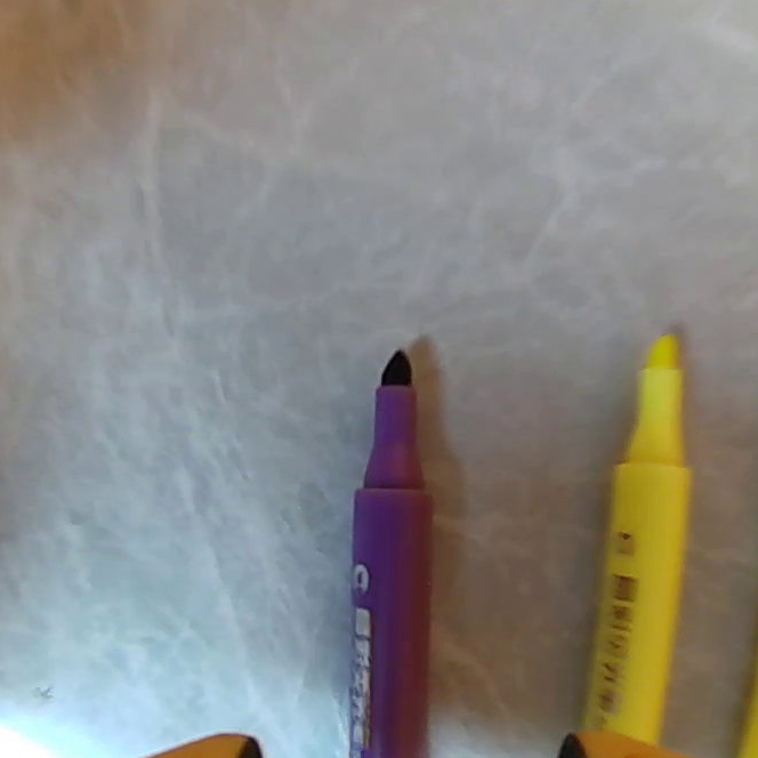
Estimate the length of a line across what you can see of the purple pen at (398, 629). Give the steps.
True size ≈ 1.4 cm
Edge pixels: (353, 628), (428, 630)
Size in the image = √((428 − 353)² + (630 − 628)²) = 75 px
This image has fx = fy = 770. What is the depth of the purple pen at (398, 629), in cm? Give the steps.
Depth = focal length × true size ÷ size in the image = 770 × 1.4 ÷ 75 = 14.4 cm
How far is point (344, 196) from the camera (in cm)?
16.4
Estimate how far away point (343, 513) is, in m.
0.152
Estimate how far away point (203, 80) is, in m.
0.170
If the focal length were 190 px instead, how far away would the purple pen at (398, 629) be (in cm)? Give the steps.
Depth = focal length × true size ÷ size in the image = 190 × 1.4 ÷ 75 = 3.5 cm
